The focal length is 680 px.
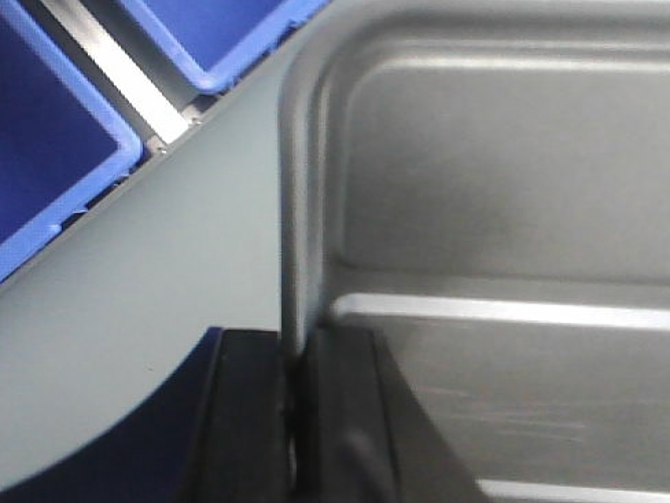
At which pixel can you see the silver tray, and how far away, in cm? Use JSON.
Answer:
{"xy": [516, 180], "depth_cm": 11.7}

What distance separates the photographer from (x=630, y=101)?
110 millimetres

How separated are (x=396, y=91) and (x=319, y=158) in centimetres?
1.6

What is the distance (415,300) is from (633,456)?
64 mm

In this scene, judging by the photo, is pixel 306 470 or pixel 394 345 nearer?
pixel 306 470

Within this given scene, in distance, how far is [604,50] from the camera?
0.10 meters

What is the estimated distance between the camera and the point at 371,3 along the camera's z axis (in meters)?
0.10

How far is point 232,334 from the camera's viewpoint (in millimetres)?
108

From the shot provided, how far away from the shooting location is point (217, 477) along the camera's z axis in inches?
2.93

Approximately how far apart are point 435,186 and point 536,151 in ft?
0.06

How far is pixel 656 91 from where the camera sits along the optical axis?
4.30 inches

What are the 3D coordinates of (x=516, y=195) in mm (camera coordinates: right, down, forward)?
(31, -10, 118)

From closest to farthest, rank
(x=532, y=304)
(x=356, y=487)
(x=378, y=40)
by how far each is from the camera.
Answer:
(x=356, y=487)
(x=378, y=40)
(x=532, y=304)

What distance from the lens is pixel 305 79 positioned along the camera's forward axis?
102 millimetres

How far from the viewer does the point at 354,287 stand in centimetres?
12.2

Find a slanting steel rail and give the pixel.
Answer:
(98, 55)

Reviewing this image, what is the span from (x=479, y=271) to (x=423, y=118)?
0.03 meters

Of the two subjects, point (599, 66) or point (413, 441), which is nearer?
point (413, 441)

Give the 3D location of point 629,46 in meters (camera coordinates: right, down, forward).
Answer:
(0.043, -0.030, 0.104)
